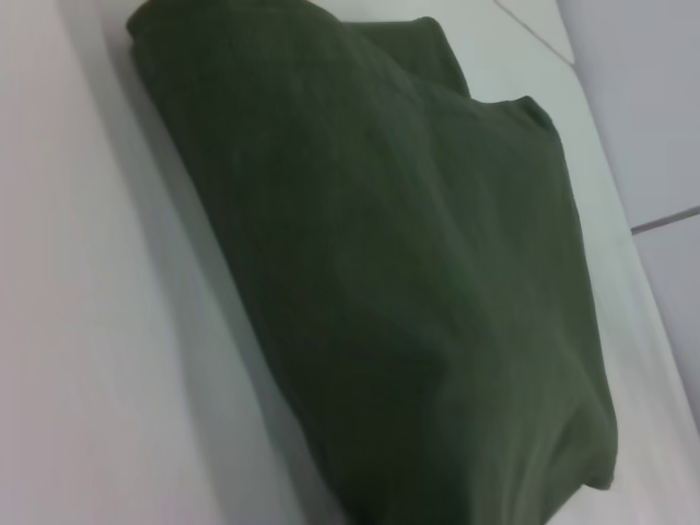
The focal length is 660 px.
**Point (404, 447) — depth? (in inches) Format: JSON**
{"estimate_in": 7.4}

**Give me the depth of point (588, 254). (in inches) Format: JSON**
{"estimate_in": 21.7}

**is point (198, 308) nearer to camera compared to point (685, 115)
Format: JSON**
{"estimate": true}

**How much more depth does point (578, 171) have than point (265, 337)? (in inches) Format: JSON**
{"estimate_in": 15.9}

